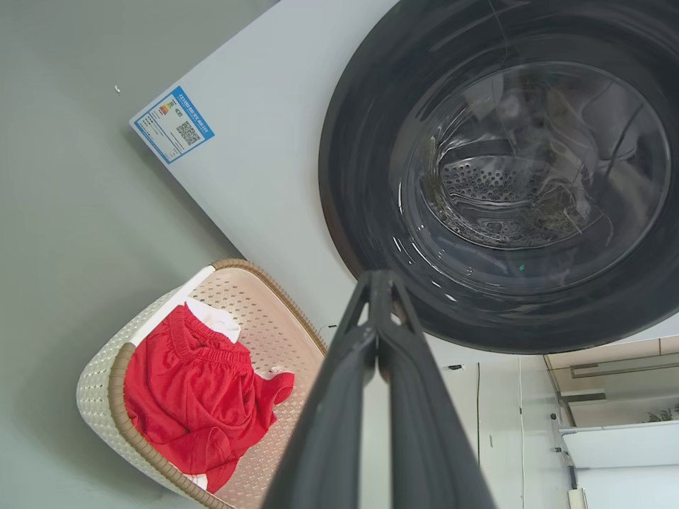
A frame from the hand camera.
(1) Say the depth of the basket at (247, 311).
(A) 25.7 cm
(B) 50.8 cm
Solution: (B) 50.8 cm
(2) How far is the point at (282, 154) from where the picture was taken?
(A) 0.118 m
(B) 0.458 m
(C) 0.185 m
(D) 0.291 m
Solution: (B) 0.458 m
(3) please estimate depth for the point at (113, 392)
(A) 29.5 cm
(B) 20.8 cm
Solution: (A) 29.5 cm
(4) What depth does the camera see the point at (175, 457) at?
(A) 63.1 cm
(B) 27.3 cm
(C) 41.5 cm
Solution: (C) 41.5 cm
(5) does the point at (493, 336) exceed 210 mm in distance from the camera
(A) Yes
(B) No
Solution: (A) Yes
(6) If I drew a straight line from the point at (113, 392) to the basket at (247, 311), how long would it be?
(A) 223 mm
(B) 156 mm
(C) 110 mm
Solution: (A) 223 mm
